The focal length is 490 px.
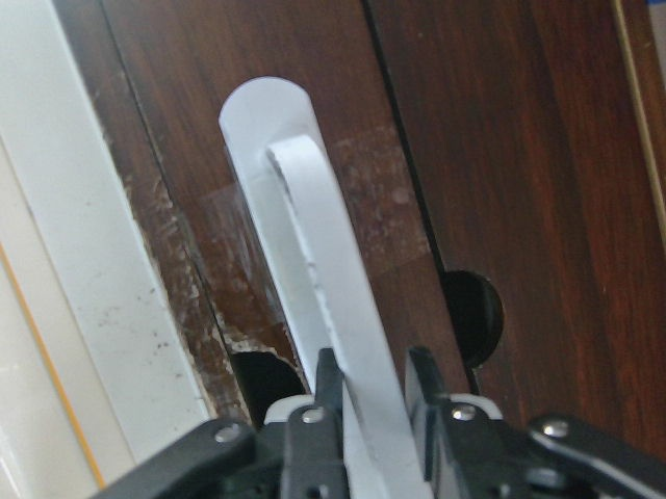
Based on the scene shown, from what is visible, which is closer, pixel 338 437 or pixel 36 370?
pixel 338 437

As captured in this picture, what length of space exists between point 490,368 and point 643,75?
0.129 metres

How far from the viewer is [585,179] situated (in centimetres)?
18.8

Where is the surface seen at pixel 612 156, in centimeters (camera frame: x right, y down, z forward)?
(10.6, -3.6, 19.0)

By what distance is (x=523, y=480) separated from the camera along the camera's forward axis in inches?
3.16

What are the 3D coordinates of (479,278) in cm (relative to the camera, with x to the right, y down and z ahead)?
(5.1, 1.1, 18.1)

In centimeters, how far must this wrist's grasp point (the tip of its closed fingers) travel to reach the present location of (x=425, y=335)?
2.6

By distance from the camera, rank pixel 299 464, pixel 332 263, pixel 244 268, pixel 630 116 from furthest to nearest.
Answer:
pixel 630 116 > pixel 244 268 > pixel 332 263 > pixel 299 464

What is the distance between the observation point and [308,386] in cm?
16.4

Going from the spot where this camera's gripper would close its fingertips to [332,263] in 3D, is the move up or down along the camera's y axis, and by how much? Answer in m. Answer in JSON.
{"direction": "up", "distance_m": 0.034}

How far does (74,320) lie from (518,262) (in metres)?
0.155

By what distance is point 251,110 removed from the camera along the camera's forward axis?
5.97 inches

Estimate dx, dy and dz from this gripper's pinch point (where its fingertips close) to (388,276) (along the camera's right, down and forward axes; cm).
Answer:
(0.5, -2.9, 1.1)

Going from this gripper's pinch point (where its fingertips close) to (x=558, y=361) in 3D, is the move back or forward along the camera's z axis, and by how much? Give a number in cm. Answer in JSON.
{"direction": "forward", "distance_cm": 3.2}

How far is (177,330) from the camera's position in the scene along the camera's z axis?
156mm

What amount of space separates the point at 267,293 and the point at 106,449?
7.3cm

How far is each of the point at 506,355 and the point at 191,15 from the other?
0.160 m

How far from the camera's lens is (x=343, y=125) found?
0.534 ft

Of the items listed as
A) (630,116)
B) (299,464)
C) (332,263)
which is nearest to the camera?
(299,464)

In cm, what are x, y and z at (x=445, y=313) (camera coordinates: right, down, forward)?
(3.8, 2.4, 17.7)

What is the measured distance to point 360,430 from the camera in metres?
0.141

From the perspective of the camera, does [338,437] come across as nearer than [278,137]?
Yes

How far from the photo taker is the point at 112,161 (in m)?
0.148

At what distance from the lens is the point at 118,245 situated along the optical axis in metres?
0.153

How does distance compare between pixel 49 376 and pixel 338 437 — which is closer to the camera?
pixel 338 437

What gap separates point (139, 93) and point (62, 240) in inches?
2.01

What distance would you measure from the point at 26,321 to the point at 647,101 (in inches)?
9.31
